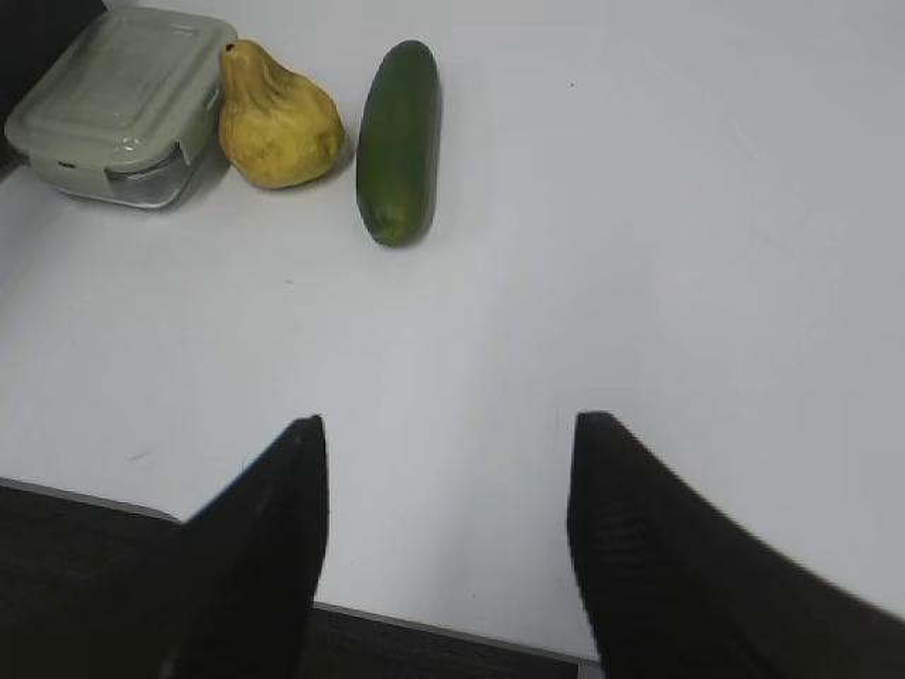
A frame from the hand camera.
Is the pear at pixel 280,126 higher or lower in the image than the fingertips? higher
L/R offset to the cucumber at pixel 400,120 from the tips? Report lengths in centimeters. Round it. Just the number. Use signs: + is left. 2
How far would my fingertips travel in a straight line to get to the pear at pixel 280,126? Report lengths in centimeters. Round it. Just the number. 33
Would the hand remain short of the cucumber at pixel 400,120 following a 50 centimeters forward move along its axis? no
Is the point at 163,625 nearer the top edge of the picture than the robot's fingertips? no
